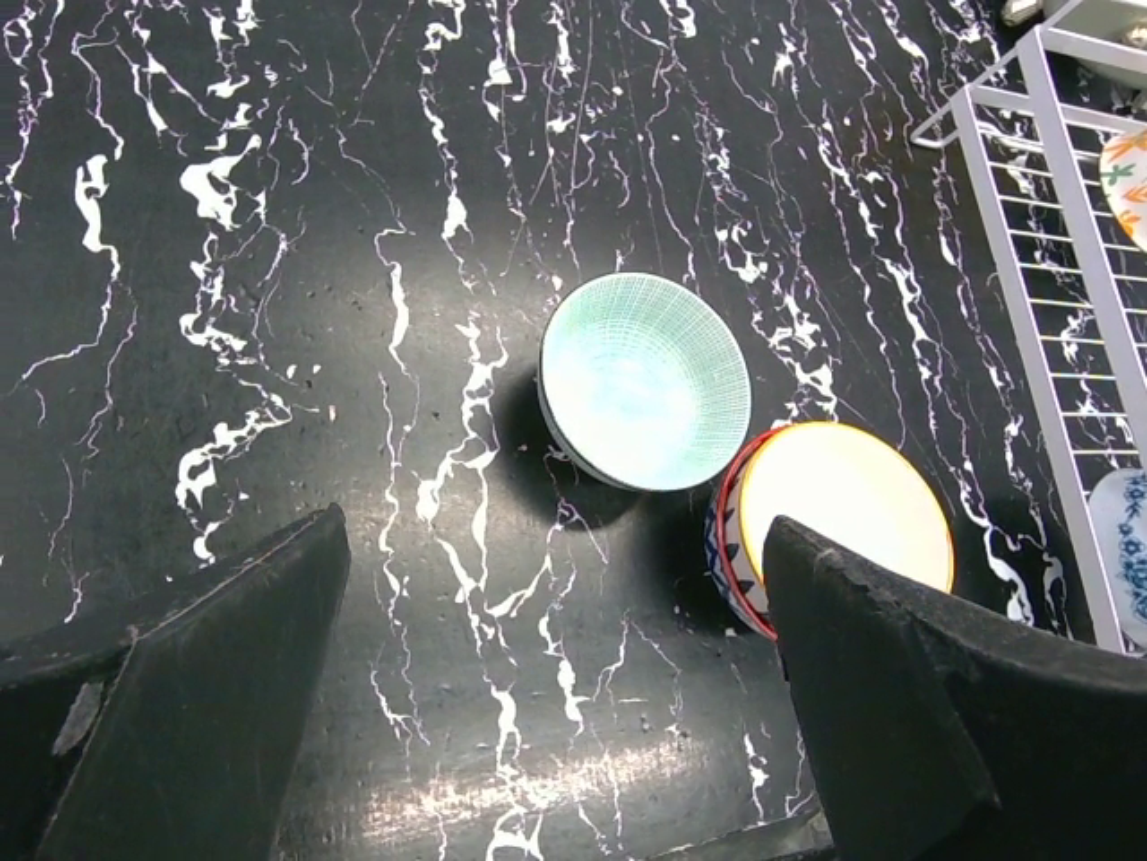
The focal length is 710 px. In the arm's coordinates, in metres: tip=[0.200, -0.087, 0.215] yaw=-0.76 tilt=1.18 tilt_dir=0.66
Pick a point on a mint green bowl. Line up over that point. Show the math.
Mint green bowl: at (642, 377)
Spot straight below the gripper: (414, 588)
Gap right in the image ≈ 0.107 m
Gap up in the image ≈ 0.110 m
Image right, in the arm's axes = (cos(yaw), sin(yaw)) = (cos(-0.76), sin(-0.76)) = (0.725, -0.689)
Image up, in the arm's axes = (-sin(yaw), cos(yaw)) = (0.689, 0.725)
Move = gap right · image right + gap up · image up = 0.107 · (0.725, -0.689) + 0.110 · (0.689, 0.725) = (0.153, 0.006) m
Target = tip + move = (0.200, -0.087) + (0.153, 0.006) = (0.353, -0.081) m
Length of the move = √(0.153² + 0.006²) = 0.153 m
Lined up already (within 0.02 m)? 0.153 ≥ 0.02, so no
